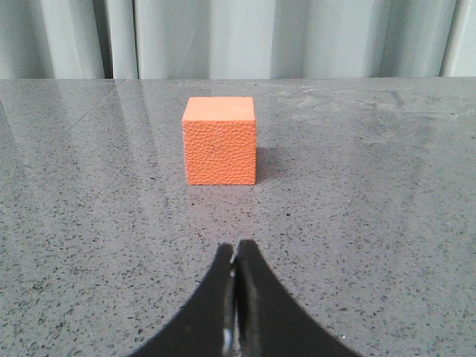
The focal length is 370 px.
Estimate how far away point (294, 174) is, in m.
0.332
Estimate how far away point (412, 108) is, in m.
0.492
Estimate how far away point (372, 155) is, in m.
0.367
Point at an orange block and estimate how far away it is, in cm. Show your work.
Pixel: (219, 140)
Edge pixels: (184, 140), (256, 140)
Size in pixels = 256 - 184 = 72 px
Actual size: about 5.8 cm
Distance = focal length * actual size / size in pixels = 370 * 5.8 / 72 = 29.8 cm
